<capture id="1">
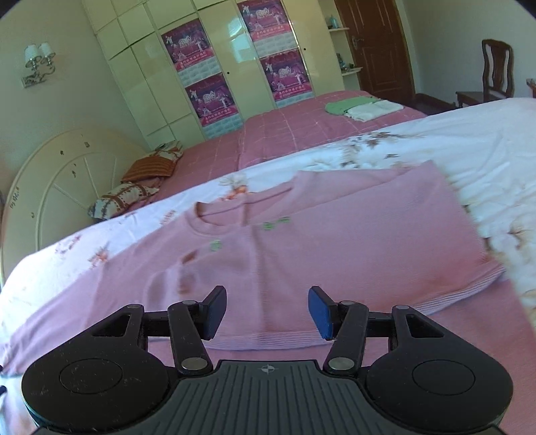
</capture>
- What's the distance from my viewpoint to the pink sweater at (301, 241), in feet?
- From where the picture was taken, the pink sweater at (301, 241) is about 0.8 ft away.
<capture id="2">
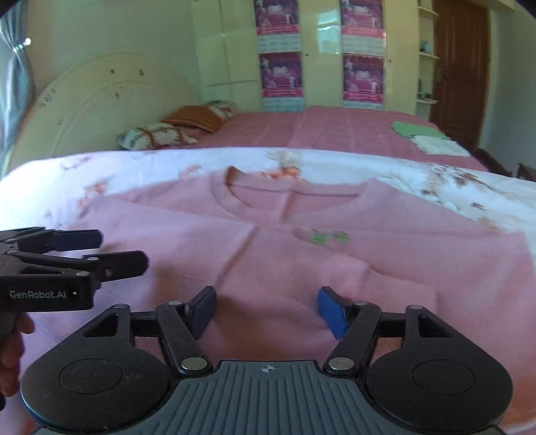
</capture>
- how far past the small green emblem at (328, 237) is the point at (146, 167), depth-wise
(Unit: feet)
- Along the depth axis, the point at (146, 167) lies beyond the small green emblem at (328, 237) by 0.5 ft.
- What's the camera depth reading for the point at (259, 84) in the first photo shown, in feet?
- The point at (259, 84) in the first photo shown lies at roughly 6.7 ft from the camera.
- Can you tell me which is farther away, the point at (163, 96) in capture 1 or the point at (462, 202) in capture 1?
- Ranking the point at (163, 96) in capture 1 and the point at (462, 202) in capture 1 by depth, the farther comes out as the point at (163, 96) in capture 1.
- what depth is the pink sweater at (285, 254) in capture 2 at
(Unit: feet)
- The camera is separated from the pink sweater at (285, 254) in capture 2 by 0.6 ft.
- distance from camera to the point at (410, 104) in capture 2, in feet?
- From where the picture was taken, the point at (410, 104) in capture 2 is about 6.0 ft away.
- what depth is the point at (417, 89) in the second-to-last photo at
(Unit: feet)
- Seen from the camera, the point at (417, 89) in the second-to-last photo lies at a depth of 8.1 ft.
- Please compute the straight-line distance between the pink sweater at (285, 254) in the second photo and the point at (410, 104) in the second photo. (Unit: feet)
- The Euclidean distance from the pink sweater at (285, 254) in the second photo to the point at (410, 104) in the second photo measures 8.0 ft.
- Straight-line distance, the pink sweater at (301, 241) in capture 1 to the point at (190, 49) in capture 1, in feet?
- The direct distance between the pink sweater at (301, 241) in capture 1 and the point at (190, 49) in capture 1 works out to 7.8 ft.
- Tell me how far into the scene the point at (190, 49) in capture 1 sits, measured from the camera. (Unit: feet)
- By my estimate, the point at (190, 49) in capture 1 is 5.7 ft from the camera.
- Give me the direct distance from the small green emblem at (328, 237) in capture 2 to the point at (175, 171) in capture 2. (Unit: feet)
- Straight-line distance, the small green emblem at (328, 237) in capture 2 to the point at (175, 171) in capture 2: 0.8 ft.
